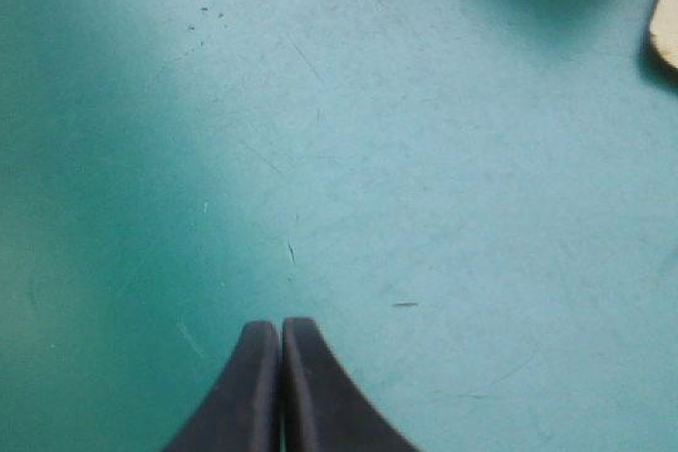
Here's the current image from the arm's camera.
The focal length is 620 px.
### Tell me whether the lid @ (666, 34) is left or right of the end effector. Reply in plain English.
My answer: right.

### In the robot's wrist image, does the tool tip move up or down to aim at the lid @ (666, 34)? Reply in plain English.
Needs to go up.

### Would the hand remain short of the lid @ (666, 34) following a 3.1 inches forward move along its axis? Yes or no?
yes

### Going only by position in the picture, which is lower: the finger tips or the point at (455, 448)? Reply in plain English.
In the picture, the point at (455, 448) appears lower than the finger tips.

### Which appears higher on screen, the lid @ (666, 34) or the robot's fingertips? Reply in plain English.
The lid @ (666, 34) is higher in the picture.

